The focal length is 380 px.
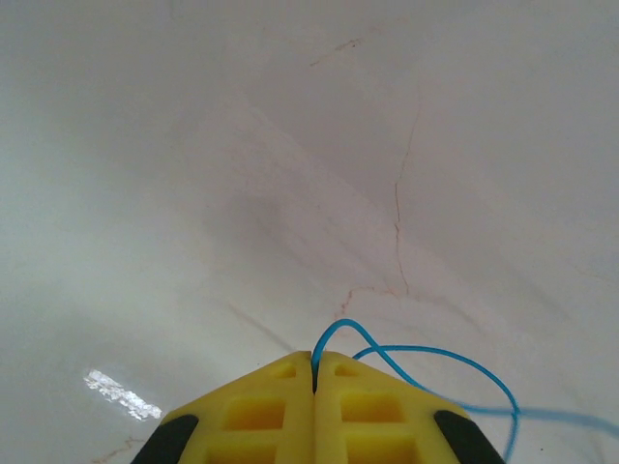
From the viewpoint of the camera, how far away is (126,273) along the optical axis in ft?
0.467

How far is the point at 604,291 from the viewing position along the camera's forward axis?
0.587 ft

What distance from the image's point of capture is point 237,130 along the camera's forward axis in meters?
0.148

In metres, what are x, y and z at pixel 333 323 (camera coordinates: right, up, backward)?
(0.009, -0.038, -0.156)

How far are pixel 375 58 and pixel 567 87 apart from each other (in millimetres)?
93

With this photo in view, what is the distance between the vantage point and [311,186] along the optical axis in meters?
0.154

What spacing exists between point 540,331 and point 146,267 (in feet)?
0.569

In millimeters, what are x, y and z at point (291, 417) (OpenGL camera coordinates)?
(-3, -31, -63)

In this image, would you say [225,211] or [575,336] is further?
[575,336]

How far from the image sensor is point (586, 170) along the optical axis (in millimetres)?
176

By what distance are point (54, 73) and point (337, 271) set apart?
0.422ft

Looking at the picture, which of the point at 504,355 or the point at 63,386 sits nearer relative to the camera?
the point at 63,386

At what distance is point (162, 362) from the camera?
0.145 m

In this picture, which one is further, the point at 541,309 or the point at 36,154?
the point at 541,309

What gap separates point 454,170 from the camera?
0.164 metres

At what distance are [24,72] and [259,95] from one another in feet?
0.275

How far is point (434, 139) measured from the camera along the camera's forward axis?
0.162 m

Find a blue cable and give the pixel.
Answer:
(435, 354)
